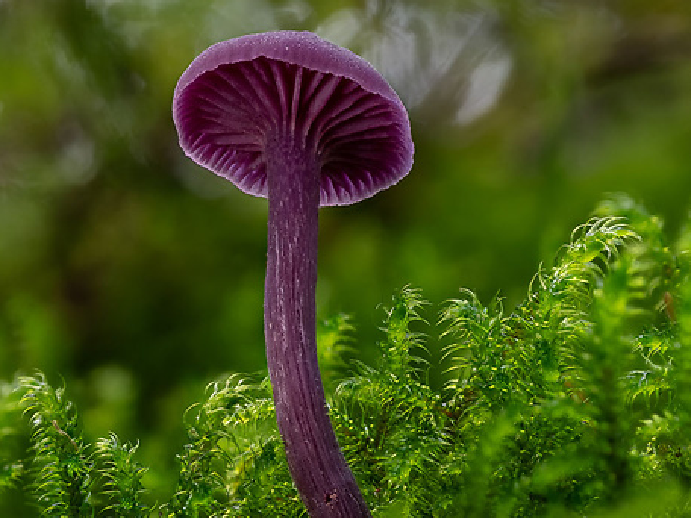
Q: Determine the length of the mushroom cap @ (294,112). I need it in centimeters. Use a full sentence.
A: At its longest, the mushroom cap @ (294,112) measures roughly 3.5 centimeters.
